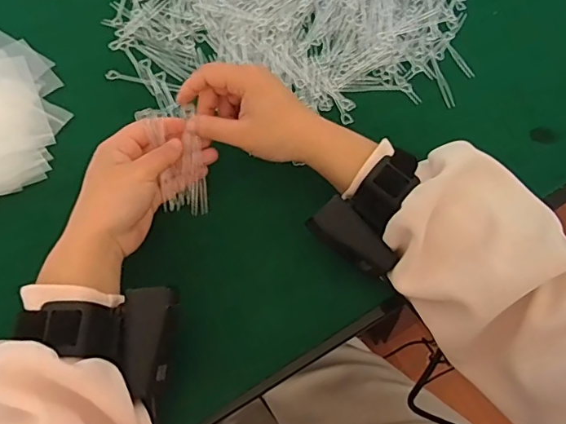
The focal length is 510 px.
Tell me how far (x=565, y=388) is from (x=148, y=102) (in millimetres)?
431

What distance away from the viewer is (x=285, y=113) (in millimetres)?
400

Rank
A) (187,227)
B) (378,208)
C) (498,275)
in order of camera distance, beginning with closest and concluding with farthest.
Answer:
(498,275), (378,208), (187,227)

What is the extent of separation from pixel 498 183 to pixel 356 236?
0.12m

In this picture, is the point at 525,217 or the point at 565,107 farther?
the point at 565,107

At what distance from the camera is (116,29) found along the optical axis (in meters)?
0.55

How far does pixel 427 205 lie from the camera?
363 millimetres

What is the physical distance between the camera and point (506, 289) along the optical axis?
0.35m

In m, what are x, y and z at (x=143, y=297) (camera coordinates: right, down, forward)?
(-0.092, 0.056, 0.355)

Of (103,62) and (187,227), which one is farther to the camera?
(103,62)

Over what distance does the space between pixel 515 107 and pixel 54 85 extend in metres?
0.46

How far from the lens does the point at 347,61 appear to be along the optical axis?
20.37 inches

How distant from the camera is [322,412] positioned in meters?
0.60

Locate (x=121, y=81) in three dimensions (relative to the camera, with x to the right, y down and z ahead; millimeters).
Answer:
(-162, -134, 524)

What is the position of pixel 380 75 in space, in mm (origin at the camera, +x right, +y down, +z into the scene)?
(102, -143, 512)

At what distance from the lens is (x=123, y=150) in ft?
1.37

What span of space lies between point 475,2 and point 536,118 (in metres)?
0.17

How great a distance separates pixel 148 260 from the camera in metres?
0.43

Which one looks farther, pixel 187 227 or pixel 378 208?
pixel 187 227

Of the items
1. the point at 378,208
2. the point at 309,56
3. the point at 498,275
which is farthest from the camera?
the point at 309,56

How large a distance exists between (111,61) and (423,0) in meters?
0.35

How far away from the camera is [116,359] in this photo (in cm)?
35.0

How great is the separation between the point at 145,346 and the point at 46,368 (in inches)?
2.28
